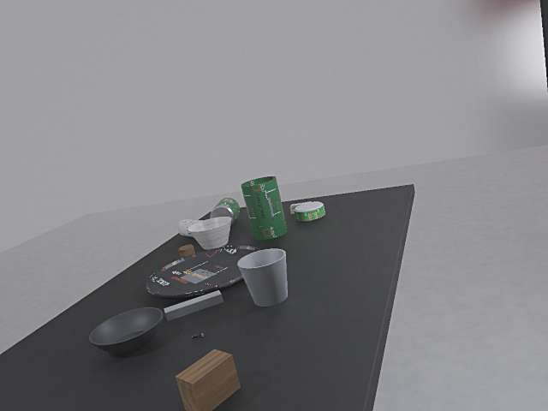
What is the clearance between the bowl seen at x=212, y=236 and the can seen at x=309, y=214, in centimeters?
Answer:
17.9 cm
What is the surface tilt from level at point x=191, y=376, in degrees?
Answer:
0 deg
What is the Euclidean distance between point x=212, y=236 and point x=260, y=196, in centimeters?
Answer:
16.6 cm
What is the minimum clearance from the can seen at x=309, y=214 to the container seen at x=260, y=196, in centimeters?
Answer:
5.1 cm
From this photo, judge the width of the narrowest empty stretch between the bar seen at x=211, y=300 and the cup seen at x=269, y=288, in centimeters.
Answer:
6.2 cm
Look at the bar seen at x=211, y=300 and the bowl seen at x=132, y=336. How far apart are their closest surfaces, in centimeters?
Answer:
2.1 cm
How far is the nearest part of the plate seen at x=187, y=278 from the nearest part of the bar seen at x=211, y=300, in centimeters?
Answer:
1.9 cm
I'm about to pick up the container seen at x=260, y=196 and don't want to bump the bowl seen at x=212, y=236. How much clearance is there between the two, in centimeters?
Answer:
4.7 cm
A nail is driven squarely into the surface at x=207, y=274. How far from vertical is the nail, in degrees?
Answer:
0 deg
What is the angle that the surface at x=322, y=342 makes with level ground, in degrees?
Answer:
0 deg
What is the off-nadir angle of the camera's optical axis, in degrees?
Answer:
77 deg
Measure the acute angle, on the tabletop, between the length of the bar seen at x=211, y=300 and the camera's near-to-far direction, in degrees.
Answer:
74 deg
